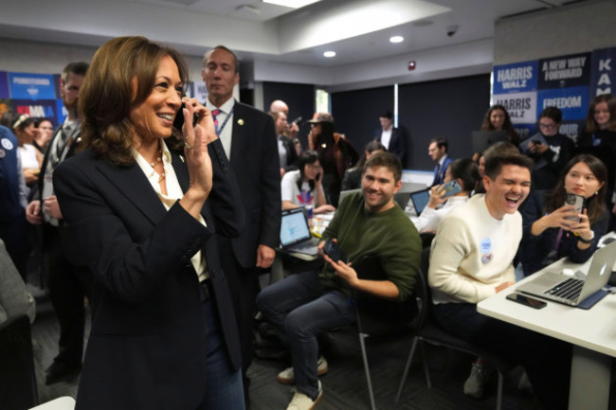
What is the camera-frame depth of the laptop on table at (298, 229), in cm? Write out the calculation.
Opposite edges: (298, 208), (298, 253)
Actual size parallel to the image plane ≈ 30.4 cm
Size in the image = 253 − 208 = 45 px
Focal length ≈ 430 px
Distance from the camera = focal length × actual size / size in the image = 430 × 30.4 / 45 = 290.5 cm
